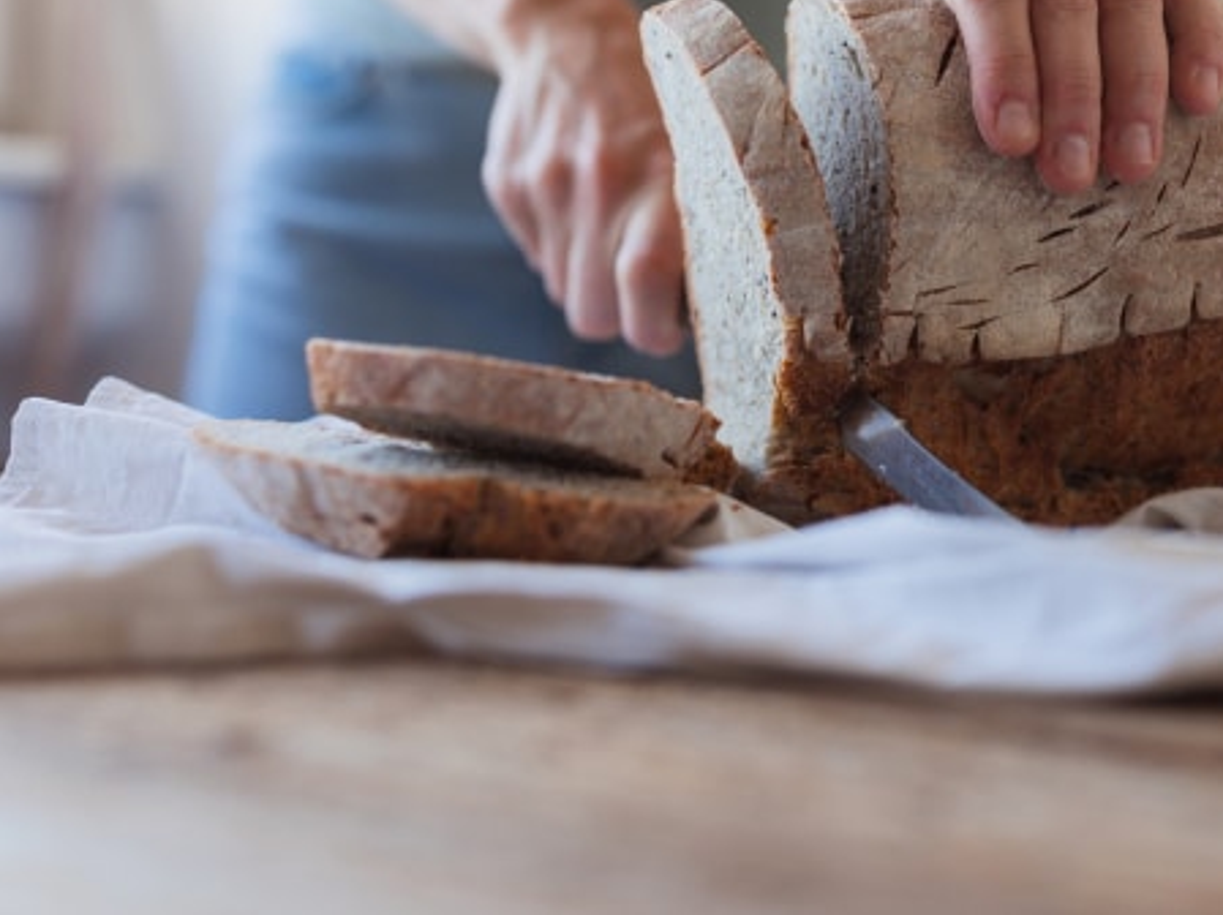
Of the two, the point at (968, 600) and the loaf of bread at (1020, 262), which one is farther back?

the loaf of bread at (1020, 262)

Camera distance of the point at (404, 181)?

approx. 55.3 inches

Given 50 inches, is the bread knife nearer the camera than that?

yes

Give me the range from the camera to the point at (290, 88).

approx. 57.1 inches

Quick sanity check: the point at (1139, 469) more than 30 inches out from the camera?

yes

